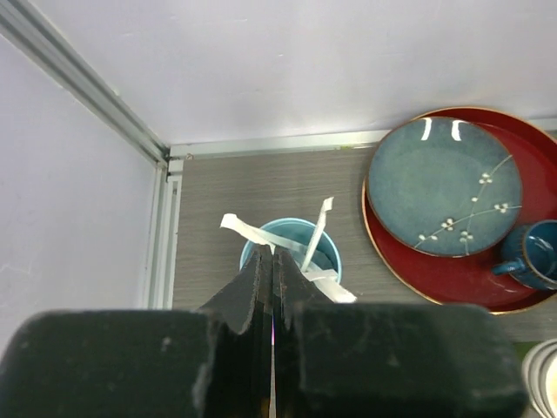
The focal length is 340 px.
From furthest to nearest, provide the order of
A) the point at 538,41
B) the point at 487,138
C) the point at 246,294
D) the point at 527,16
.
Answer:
the point at 487,138 > the point at 538,41 > the point at 527,16 > the point at 246,294

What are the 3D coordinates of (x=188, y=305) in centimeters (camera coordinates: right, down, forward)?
(-13.6, 14.1, 50.9)

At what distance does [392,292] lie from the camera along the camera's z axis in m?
0.47

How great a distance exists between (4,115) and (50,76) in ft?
0.27

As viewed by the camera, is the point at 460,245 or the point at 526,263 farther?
the point at 460,245

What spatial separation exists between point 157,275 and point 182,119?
25.3 cm

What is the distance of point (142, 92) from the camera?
0.47m

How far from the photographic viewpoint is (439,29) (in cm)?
37.2

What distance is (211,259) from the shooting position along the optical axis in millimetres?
524

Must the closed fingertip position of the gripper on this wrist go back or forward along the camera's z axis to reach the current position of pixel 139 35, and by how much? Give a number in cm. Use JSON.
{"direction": "forward", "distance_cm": 22.4}

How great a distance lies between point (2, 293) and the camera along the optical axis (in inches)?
12.65

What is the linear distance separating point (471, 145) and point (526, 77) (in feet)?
0.35

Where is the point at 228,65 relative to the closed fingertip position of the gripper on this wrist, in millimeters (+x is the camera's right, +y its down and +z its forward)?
(-60, -198, 273)

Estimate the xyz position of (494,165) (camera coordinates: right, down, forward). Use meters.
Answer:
(0.307, -0.064, 0.483)

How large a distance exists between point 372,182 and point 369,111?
0.383 ft

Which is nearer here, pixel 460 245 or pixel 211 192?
pixel 460 245

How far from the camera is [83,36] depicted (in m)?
0.37

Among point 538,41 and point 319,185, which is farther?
point 319,185

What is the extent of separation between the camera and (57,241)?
389 mm

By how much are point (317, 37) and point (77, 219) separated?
0.36 meters

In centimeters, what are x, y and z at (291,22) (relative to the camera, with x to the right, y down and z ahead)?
(1.2, -20.0, 36.1)

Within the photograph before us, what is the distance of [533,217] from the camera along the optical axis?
47.3cm

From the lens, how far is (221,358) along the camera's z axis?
1.53 inches

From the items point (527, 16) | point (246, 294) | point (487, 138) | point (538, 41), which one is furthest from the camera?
point (487, 138)

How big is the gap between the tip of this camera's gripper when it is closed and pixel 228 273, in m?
0.38

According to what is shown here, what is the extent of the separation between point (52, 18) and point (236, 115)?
25.0 centimetres

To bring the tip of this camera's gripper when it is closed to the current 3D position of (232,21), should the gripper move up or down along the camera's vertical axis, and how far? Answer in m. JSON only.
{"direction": "up", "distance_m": 0.218}
